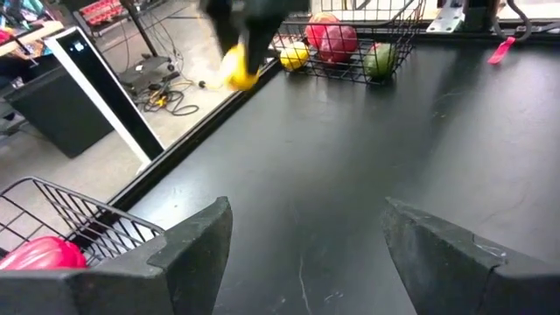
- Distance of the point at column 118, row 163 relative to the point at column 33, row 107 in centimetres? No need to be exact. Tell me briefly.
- approx 69 centimeters
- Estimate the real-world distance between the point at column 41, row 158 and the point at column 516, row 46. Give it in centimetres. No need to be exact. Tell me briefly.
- Around 319 centimeters.
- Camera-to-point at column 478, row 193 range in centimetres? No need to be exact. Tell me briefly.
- Somewhere near 32 centimeters.
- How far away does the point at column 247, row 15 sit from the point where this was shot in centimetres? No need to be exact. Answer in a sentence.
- I'd estimate 27 centimeters.
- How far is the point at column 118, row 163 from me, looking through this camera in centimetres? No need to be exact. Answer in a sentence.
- I'd estimate 208 centimeters.
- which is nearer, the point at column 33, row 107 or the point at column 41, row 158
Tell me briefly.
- Closer: the point at column 33, row 107
